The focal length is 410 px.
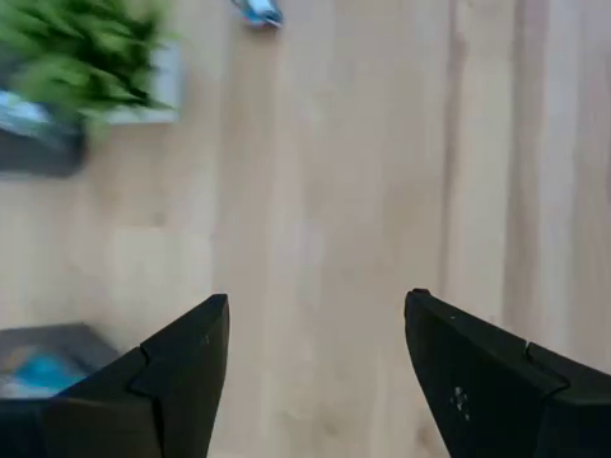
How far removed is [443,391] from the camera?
0.288ft

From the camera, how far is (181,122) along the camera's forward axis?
359 millimetres

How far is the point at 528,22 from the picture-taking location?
0.34 meters

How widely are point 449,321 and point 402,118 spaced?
0.917 ft

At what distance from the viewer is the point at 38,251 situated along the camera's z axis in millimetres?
366

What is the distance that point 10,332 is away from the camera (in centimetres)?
35.4

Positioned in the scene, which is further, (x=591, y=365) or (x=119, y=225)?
(x=119, y=225)

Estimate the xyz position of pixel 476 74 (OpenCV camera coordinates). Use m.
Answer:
(0.135, -0.123, 0.337)

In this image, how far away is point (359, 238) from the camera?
33.9cm

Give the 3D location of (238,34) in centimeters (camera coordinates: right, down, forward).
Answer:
(-5.9, -17.0, 35.8)

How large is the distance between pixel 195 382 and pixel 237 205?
11.10 inches

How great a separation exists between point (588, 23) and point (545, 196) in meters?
0.14

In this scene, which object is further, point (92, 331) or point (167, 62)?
point (92, 331)

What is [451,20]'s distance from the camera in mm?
341

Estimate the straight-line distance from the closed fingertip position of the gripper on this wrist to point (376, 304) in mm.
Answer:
235

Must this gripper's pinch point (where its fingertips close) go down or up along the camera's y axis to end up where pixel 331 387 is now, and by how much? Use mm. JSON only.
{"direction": "down", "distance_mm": 108}

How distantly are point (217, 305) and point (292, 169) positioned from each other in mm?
261

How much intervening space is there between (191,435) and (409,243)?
0.28 metres

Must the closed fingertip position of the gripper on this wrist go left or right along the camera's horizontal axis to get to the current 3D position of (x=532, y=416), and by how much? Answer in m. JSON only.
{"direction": "right", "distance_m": 0.031}

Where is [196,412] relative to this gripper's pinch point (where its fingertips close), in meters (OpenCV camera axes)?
(-0.023, 0.015, -0.033)

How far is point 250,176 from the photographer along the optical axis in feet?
1.15

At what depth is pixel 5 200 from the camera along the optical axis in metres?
0.37

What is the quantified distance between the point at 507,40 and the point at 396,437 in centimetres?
32.5

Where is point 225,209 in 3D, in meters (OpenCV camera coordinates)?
(-0.069, -0.017, 0.351)

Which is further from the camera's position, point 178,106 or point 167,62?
point 178,106
